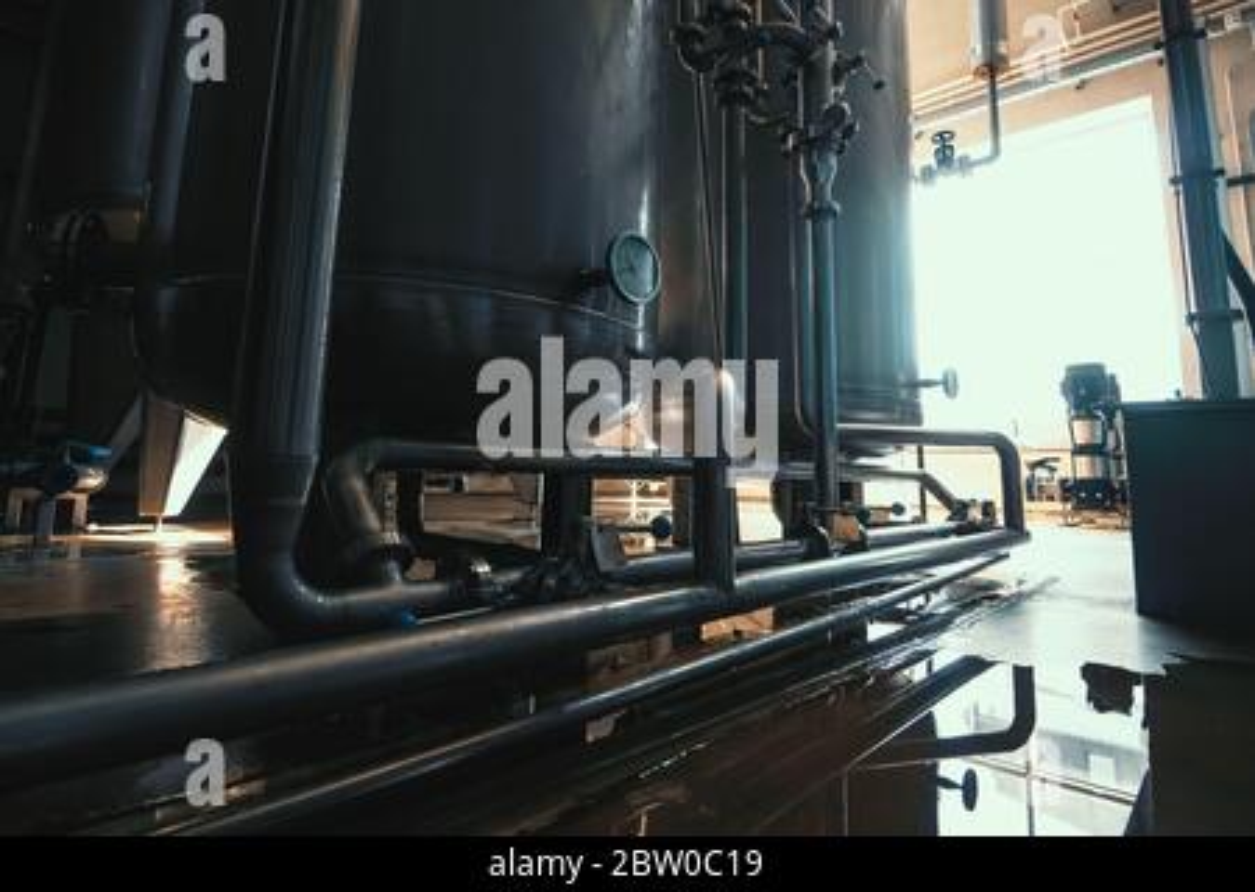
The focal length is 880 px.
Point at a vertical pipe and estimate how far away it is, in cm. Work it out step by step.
Pixel: (737, 229)
Opposite edges: (734, 101), (737, 358)
Size in the image = √((737 − 734)² + (358 − 101)²) = 257 px
Real size ≈ 60.8 cm
Depth = focal length × real size / size in the image = 880 × 60.8 / 257 = 208.2 cm
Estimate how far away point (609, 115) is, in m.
2.072
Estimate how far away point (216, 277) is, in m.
1.845
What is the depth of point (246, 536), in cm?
140.0
